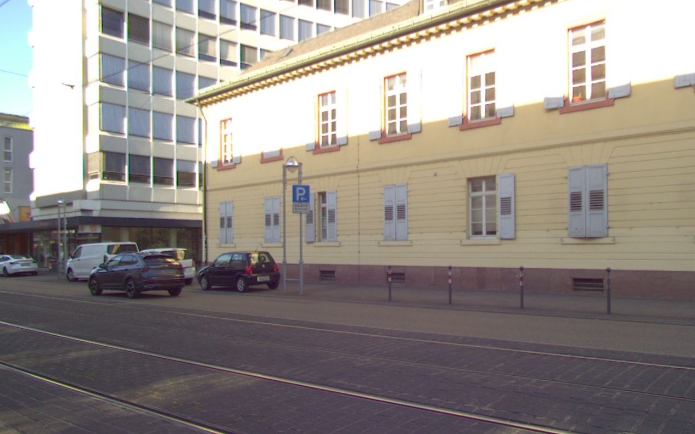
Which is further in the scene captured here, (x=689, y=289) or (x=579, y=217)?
(x=579, y=217)

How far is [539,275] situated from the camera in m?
16.3

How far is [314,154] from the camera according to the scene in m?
23.1

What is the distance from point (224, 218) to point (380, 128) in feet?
33.8

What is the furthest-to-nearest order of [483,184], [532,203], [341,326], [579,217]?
[483,184], [532,203], [579,217], [341,326]

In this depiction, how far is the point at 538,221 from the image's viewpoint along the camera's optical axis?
16.4 meters

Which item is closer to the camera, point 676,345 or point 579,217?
point 676,345

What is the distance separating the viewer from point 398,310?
530 inches

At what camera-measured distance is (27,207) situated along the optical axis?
52823 mm

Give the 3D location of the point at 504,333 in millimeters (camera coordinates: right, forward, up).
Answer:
(2729, 9320, -1977)

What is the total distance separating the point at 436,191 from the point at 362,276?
4.56m

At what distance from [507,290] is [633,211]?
4.37m

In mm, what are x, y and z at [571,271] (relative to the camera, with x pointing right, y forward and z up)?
(6565, 15643, -1553)

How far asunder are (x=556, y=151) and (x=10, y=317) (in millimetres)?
14701

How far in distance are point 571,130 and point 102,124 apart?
32024 millimetres

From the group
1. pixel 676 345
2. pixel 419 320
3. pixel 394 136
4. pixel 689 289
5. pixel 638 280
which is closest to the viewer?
pixel 676 345

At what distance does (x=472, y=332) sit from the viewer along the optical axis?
9.38 metres

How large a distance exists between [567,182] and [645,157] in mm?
2185

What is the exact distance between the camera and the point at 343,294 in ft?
59.6

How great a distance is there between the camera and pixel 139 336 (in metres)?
9.13

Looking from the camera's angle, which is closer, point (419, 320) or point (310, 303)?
point (419, 320)

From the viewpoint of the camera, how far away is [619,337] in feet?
28.2

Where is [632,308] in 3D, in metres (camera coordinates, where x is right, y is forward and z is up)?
(6.56, 12.21, -2.04)
